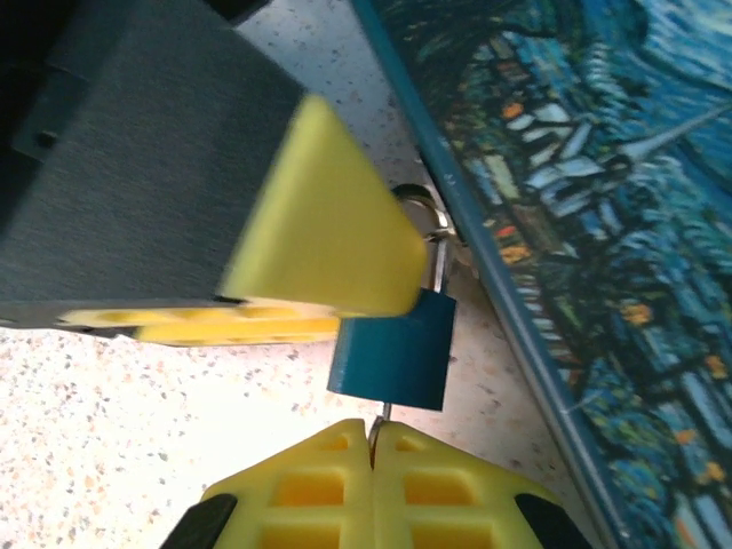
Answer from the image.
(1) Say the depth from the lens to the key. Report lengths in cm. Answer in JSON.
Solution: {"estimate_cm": 9.2}
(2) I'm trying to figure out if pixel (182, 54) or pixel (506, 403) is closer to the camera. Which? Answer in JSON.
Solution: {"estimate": "pixel (182, 54)"}
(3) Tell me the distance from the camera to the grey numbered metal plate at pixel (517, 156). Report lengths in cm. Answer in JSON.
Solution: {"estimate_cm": null}
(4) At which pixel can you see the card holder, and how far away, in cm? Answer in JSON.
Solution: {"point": null, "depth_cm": null}
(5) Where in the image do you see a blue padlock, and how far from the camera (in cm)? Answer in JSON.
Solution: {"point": [395, 349], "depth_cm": 8.5}
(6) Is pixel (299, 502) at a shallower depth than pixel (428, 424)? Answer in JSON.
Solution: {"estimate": true}
